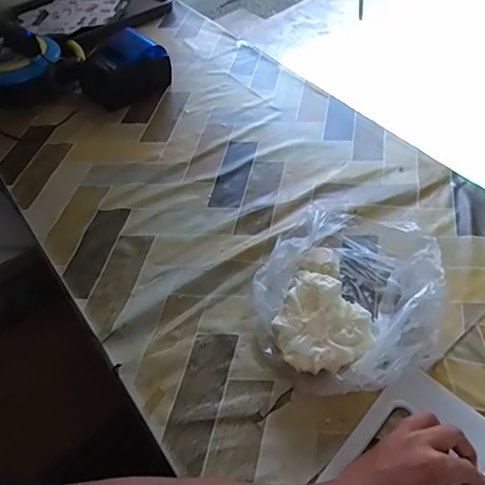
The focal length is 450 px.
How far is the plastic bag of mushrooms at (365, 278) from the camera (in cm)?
55.7
